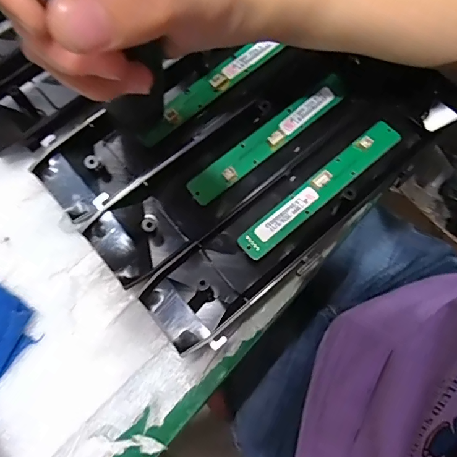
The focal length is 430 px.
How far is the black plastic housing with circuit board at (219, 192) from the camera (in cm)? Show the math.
Edges: (99, 256), (331, 60)
True size ≈ 20.7 cm
Apparent size = √((331 - 99)² + (256 - 60)²) = 304 px
Depth = focal length · true size / apparent size = 430 · 20.7 / 304 = 29.3 cm
